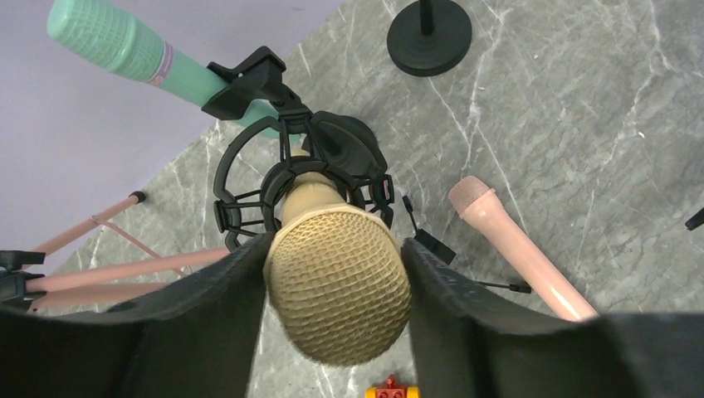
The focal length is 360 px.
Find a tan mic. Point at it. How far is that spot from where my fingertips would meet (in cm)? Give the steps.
Where the fingertips would meet: at (336, 243), depth: about 14.9 cm
Tan mic: at (338, 286), depth: about 11.1 cm
Ahead = object depth - fingertip depth = 11.1 - 14.9 = -3.8 cm
Right of the fingertips: about 0.2 cm
Down from the fingertips: about 0.9 cm
Total distance = sqrt(ahead^2 + right^2 + down^2) = sqrt((-3.8)^2 + 0.2^2 + 0.9^2) = 3.9 cm
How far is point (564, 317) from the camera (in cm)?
37.1
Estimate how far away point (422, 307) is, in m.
0.108
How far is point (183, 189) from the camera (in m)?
0.569
